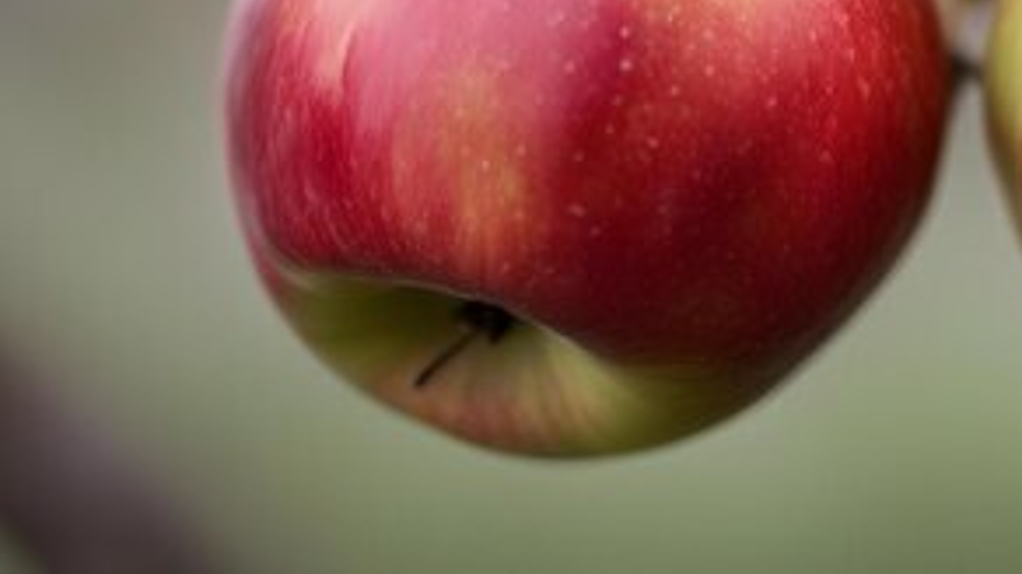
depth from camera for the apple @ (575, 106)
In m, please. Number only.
0.349
